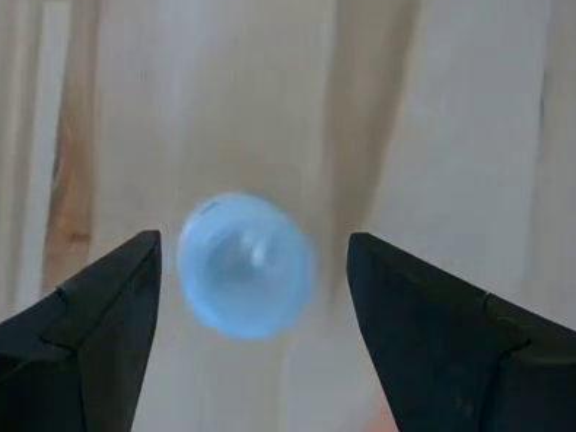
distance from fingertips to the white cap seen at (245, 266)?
approx. 5 millimetres

